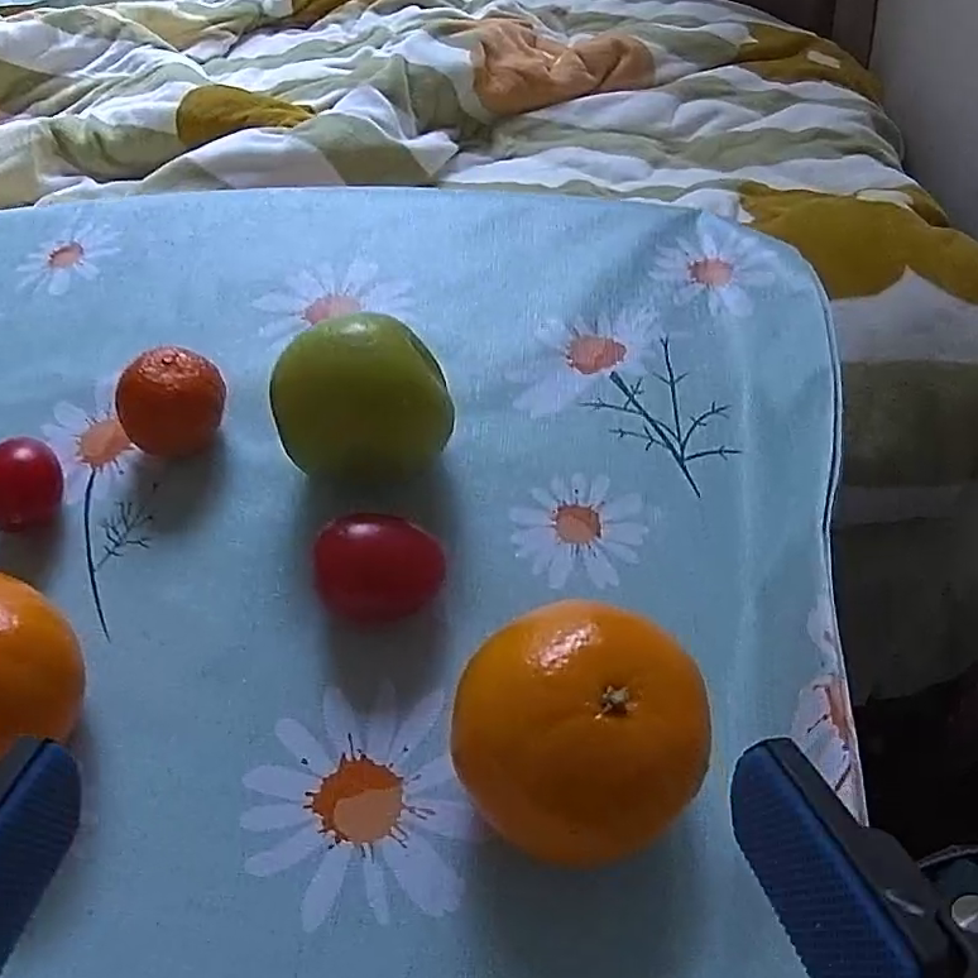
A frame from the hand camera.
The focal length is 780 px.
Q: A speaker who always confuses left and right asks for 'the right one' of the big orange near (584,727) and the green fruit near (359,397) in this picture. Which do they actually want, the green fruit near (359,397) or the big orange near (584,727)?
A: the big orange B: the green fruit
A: B
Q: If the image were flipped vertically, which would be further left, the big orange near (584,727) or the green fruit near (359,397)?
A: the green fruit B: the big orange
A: A
